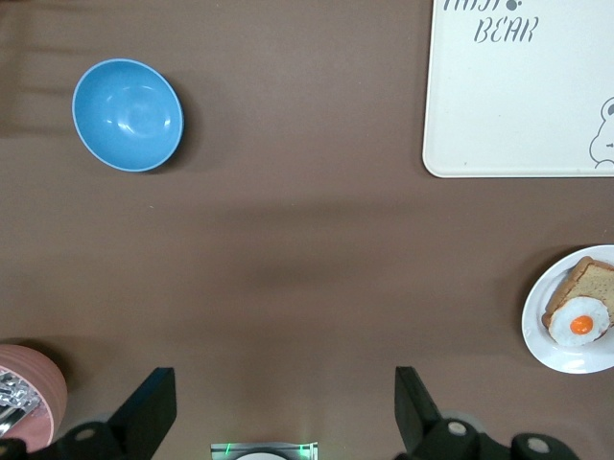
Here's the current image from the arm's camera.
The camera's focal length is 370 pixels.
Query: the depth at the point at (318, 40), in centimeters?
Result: 48.4 cm
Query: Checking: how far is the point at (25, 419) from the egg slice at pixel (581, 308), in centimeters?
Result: 89.4 cm
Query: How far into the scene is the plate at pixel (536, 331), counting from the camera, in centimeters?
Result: 59.0 cm
